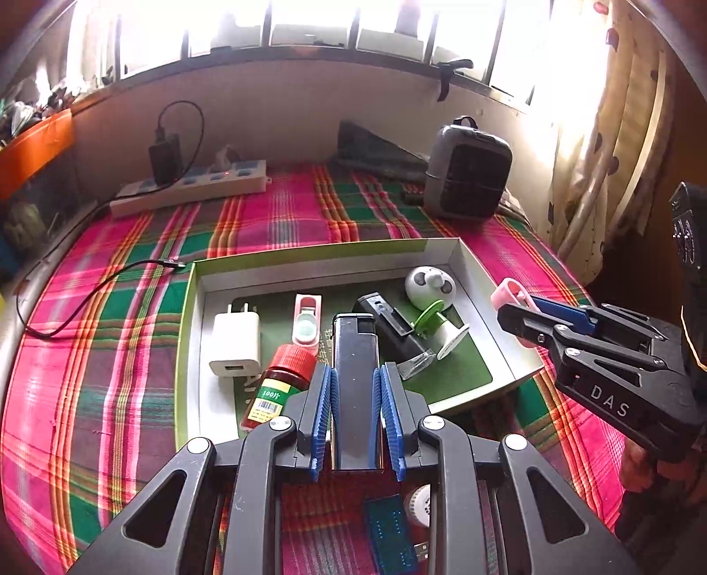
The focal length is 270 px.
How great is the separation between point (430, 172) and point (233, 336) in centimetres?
30.1

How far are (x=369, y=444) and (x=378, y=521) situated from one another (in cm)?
6.0

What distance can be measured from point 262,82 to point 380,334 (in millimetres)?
422

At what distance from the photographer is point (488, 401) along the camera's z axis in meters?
0.171

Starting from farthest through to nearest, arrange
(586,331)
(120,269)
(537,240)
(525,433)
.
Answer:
(537,240), (120,269), (525,433), (586,331)

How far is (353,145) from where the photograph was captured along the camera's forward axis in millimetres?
416

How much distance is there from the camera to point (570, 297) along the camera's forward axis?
0.282 meters

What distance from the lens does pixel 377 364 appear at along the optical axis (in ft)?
0.404

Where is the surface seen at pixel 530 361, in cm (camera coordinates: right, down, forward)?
(13.9, 4.7, 17.6)

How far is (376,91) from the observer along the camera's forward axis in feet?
1.187

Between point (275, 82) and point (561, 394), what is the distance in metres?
0.550

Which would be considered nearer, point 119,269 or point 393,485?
point 393,485

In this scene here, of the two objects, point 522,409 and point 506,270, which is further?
point 506,270

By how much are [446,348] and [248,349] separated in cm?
13.1

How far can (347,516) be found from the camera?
11.8 cm

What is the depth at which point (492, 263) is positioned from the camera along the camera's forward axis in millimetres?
300

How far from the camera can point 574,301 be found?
27.9cm

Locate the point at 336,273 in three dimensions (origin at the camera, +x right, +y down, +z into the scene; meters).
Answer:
(-0.014, -0.024, 0.233)

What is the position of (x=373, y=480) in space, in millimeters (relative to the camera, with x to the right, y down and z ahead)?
(12, 106, 136)

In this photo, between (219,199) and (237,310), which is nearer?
(237,310)

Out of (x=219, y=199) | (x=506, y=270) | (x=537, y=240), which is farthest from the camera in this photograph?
(x=537, y=240)

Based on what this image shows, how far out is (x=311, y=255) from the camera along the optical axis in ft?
0.712

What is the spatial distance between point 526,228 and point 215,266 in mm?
472
